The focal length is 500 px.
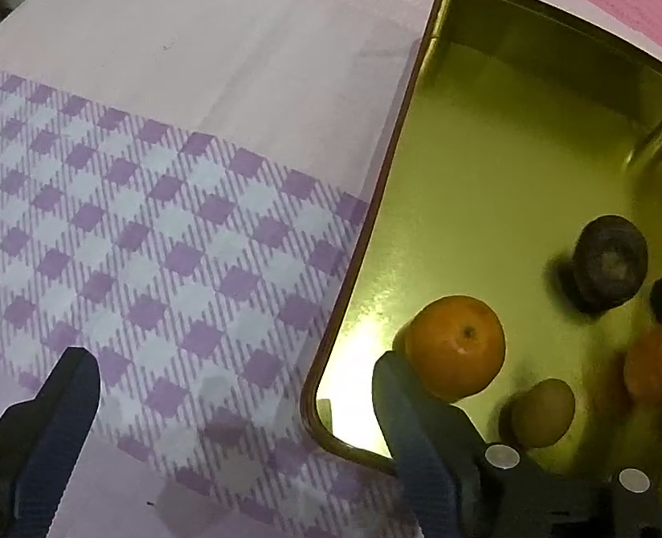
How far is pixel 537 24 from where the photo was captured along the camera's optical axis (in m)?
0.231

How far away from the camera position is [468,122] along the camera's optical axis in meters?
0.238

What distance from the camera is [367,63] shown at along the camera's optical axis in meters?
0.248

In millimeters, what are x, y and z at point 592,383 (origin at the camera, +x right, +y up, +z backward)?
(117, -51, -193)

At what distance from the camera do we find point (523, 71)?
260mm

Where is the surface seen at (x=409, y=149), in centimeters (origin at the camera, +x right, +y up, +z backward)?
(3.8, 5.5, -22.6)

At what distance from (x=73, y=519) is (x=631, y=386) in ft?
0.744

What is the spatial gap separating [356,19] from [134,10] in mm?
134

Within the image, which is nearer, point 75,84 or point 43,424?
point 43,424

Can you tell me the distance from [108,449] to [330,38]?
23.2cm

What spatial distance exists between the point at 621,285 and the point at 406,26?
18.6cm

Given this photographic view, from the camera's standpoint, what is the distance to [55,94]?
221 millimetres

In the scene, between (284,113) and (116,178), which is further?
(284,113)

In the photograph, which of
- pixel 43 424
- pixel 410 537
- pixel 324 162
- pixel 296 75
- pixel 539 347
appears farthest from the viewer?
pixel 296 75

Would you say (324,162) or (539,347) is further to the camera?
(324,162)

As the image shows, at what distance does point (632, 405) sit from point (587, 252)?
74mm

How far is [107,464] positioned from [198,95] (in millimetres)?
175

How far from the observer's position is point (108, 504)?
0.505 feet

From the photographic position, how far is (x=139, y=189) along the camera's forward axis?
0.203 meters

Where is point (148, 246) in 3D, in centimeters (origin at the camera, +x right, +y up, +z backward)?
(-7.5, 0.9, -19.4)

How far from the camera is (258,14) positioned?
0.257m

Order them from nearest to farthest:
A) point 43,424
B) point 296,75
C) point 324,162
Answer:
point 43,424 → point 324,162 → point 296,75

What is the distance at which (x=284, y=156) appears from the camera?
21.7 centimetres
